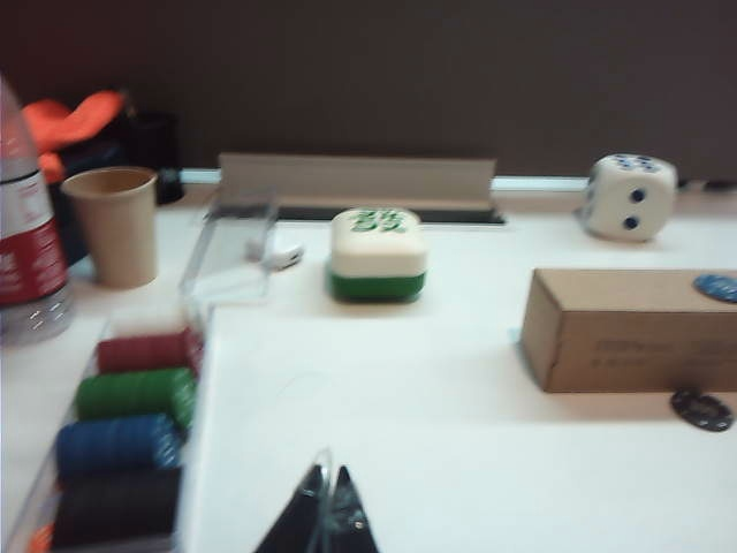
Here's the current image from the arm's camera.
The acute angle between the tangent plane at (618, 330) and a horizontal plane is 87 deg.
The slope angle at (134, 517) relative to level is 33 deg.
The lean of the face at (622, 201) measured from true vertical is 3 deg.
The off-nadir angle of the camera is 62 deg.
